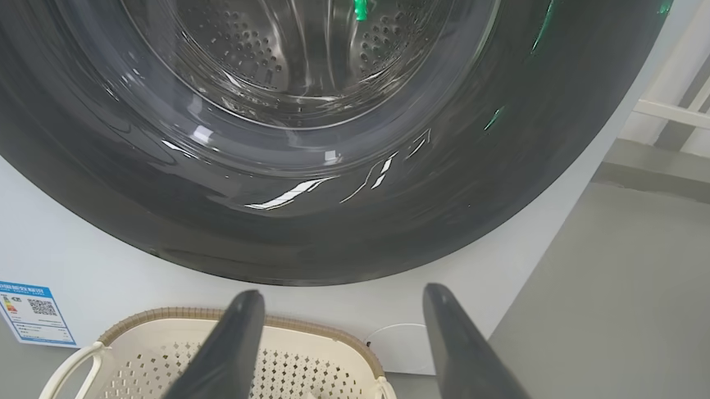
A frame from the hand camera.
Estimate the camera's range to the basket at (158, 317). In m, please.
0.413
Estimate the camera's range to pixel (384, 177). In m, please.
0.330
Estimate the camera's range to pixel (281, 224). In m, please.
0.335
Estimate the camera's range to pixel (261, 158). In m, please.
0.355
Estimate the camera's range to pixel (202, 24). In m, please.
0.323
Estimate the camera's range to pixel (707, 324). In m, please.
0.757
